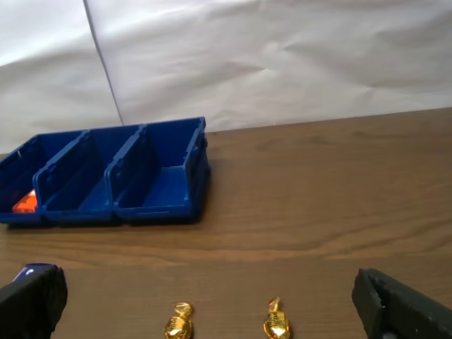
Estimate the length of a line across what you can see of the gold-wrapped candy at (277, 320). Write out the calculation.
Physical size ≈ 2.0 cm
Edges: (263, 325), (286, 317)
Size in pixels = √((286 - 263)² + (325 - 317)²) = 24 px
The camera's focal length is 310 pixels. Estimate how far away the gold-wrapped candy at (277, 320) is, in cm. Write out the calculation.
Depth = focal length × physical size / size in pixels = 310 × 2.0 / 24 = 25.8 cm
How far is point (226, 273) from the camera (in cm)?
31.3
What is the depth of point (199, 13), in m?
0.504
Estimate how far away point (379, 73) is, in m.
0.529
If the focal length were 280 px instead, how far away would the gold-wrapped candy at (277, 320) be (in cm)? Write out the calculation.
Depth = focal length × physical size / size in pixels = 280 × 2.0 / 24 = 23.3 cm
